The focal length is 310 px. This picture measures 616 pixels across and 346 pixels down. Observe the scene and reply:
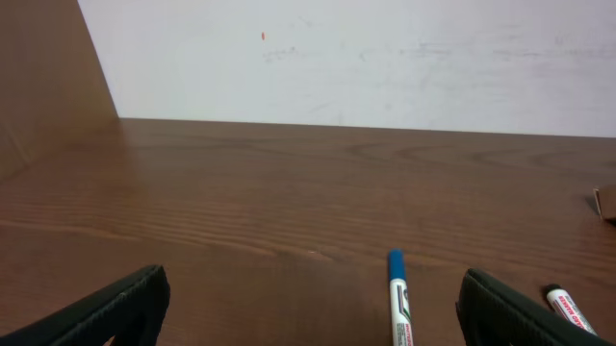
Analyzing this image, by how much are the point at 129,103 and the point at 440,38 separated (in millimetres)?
655

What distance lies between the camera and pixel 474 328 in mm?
88

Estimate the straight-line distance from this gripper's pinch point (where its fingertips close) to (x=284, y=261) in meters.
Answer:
0.24

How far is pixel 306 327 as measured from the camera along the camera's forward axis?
0.849ft

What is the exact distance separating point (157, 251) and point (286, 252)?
0.14 metres

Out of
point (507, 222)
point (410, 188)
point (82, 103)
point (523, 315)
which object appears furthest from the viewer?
point (82, 103)

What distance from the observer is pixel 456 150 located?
0.52 m

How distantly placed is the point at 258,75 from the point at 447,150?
0.37 m

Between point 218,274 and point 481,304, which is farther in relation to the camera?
point 218,274

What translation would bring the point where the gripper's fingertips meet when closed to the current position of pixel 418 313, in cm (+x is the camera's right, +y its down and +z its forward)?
(9.3, 8.7, 17.1)

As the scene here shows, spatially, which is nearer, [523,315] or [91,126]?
[523,315]

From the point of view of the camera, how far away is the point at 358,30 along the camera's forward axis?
53.1 cm

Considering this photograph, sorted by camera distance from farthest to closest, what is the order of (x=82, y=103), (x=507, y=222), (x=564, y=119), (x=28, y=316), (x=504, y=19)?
(x=82, y=103)
(x=564, y=119)
(x=504, y=19)
(x=507, y=222)
(x=28, y=316)

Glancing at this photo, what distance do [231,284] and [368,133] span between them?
39.1 cm

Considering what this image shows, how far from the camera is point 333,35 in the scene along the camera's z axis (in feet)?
1.78

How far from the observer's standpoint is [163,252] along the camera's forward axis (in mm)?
341

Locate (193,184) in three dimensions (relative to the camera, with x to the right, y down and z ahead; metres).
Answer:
(-0.172, 0.015, 0.460)

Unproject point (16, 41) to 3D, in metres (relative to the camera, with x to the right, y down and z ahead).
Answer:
(-0.478, -0.215, 0.505)

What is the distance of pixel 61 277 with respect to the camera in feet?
1.02

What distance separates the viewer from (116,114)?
0.72m

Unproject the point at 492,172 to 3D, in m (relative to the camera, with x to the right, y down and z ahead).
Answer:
(0.269, -0.002, 0.460)

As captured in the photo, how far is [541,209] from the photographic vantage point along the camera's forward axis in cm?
38.2

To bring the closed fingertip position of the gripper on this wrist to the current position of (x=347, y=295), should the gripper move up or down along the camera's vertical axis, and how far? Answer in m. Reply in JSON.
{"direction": "down", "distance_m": 0.078}

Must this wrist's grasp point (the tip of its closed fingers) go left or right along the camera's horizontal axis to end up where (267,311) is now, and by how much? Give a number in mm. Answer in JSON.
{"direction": "left", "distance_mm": 37}

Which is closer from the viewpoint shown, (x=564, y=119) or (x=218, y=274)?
(x=218, y=274)

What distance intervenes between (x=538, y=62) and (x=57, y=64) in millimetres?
843

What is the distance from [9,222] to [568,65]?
839 millimetres
